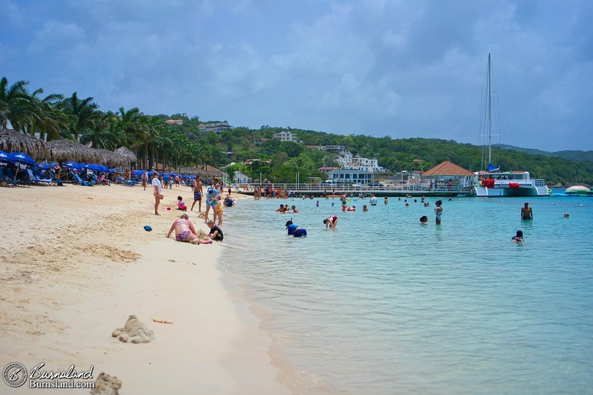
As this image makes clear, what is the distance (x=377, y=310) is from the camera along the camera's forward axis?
7.68m

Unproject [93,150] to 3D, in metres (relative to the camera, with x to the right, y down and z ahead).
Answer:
(-16.02, -3.74, 40.26)

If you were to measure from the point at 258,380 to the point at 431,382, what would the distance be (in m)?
1.70

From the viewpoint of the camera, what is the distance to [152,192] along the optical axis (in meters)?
37.6

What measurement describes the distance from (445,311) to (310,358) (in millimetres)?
2985

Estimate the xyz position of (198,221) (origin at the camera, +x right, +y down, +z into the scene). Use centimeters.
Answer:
(-387, 97, 2024)

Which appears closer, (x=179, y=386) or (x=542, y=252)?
(x=179, y=386)

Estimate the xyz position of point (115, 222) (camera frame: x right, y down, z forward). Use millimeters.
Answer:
(-5151, 712, 14495)

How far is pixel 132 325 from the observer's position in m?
5.04

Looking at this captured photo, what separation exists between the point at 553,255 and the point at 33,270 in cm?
1372

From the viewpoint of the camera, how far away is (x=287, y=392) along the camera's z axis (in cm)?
458

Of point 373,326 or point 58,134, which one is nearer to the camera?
point 373,326

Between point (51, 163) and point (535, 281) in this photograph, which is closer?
point (535, 281)

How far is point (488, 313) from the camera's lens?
766 centimetres

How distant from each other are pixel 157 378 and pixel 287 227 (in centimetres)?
1485

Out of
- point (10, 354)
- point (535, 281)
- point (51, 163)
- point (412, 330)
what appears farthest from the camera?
point (51, 163)

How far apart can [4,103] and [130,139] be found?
2373 cm

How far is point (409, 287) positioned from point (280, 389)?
5.26 meters

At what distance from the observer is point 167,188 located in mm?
52259

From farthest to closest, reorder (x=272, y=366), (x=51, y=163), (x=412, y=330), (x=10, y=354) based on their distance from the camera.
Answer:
(x=51, y=163) > (x=412, y=330) > (x=272, y=366) > (x=10, y=354)

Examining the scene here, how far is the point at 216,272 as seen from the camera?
10.1 meters

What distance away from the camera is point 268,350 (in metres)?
5.73

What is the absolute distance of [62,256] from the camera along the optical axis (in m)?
7.79
